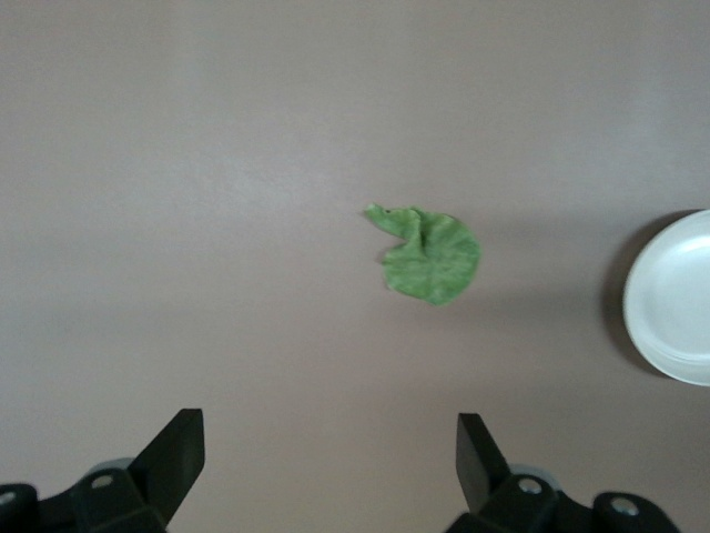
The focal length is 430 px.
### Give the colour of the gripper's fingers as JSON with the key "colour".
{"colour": "black"}

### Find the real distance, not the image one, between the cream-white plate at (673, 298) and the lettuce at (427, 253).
28.3cm

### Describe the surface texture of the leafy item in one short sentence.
It is slightly wrinkled with fine veins running through it.

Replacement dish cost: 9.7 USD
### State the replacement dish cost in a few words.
9.7 USD

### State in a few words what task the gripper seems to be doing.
Reaching to pick up a leaf

